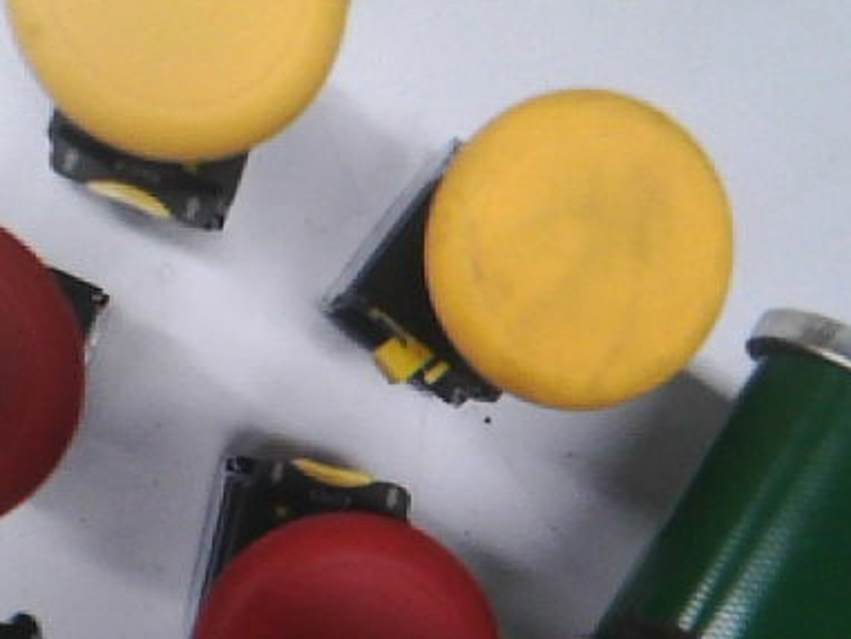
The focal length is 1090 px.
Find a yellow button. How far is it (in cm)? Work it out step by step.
Location: (577, 229)
Opposite edges: (578, 90), (578, 407)
Apparent size = 407 - 90 = 317 px
True size ≈ 3.8 cm
Distance from the camera = focal length · true size / apparent size = 1090 · 3.8 / 317 = 13.1 cm
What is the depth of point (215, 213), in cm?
16.5
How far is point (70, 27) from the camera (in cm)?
12.0
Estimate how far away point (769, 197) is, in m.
0.21
